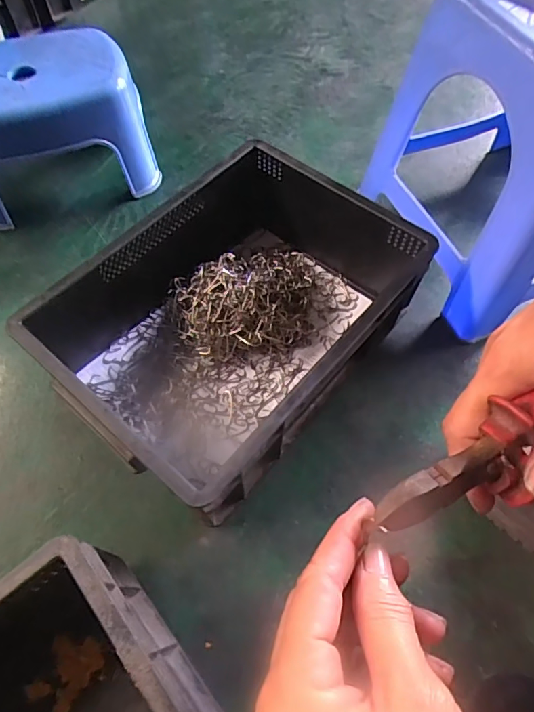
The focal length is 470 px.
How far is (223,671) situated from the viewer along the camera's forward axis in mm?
374

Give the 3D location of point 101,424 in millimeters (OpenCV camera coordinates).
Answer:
(-131, 54, 368)

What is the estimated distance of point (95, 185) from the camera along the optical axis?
25.26 inches

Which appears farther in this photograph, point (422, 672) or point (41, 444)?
point (41, 444)

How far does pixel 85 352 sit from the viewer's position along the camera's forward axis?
1.692ft

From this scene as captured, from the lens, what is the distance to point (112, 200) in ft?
2.079

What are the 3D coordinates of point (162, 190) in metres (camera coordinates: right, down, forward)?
(-0.147, -0.231, 0.654)

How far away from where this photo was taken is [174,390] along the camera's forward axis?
49.5 centimetres

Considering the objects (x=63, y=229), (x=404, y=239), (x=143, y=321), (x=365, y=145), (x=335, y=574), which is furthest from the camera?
(x=365, y=145)

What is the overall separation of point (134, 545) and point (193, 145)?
0.556m

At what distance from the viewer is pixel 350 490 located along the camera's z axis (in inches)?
17.21

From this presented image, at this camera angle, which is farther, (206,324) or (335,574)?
(206,324)

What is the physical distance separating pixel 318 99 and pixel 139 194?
1.128 ft

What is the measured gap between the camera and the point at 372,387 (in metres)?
0.498

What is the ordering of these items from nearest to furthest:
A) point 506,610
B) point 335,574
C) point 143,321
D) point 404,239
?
point 335,574
point 506,610
point 404,239
point 143,321

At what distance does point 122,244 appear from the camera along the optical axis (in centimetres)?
45.6

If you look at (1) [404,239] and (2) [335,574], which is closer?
(2) [335,574]

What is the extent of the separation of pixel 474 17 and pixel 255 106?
0.420 metres

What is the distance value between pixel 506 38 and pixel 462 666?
1.663ft

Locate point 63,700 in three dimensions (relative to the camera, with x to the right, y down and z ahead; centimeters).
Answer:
(-15.9, 26.9, 35.9)

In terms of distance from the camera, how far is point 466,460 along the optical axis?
0.621 ft

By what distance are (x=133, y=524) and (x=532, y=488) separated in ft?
1.142

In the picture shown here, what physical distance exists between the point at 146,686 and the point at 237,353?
1.045 ft
